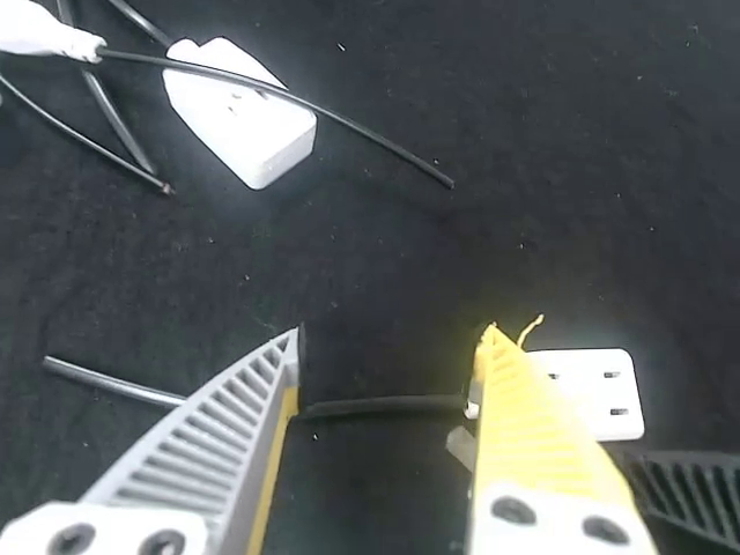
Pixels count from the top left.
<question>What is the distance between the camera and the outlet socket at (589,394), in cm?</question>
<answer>16.7 centimeters.</answer>
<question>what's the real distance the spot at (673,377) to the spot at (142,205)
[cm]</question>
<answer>20.1 centimeters.</answer>
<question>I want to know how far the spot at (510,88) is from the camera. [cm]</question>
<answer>23.0 centimeters.</answer>
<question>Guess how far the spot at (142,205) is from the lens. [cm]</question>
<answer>17.5 centimeters.</answer>
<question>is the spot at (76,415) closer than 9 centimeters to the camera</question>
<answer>No.</answer>
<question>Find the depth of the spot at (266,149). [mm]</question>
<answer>169 millimeters.</answer>
